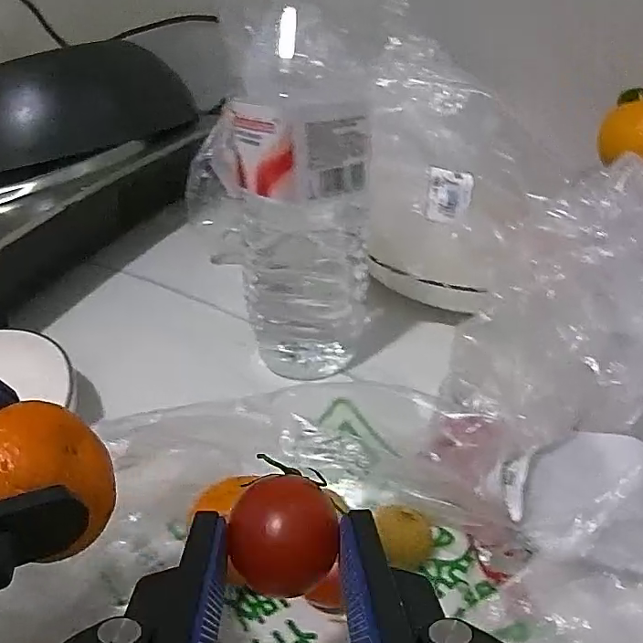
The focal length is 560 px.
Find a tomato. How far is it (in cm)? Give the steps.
Pixel: (281, 533)
Opposite edges: (281, 597), (284, 475)
Size in the image = sqrt((284 - 281)**2 + (597 - 475)**2) = 122 px
Physical size ~ 2.7 cm
Depth = focal length * physical size / size in the image = 560 * 2.7 / 122 = 12.4 cm
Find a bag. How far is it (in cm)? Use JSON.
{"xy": [461, 579], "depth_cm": 21.3}
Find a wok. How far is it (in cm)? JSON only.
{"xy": [59, 106], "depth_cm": 44.0}
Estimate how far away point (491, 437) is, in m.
0.207
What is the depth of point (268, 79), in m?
0.232
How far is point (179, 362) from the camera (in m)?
0.350
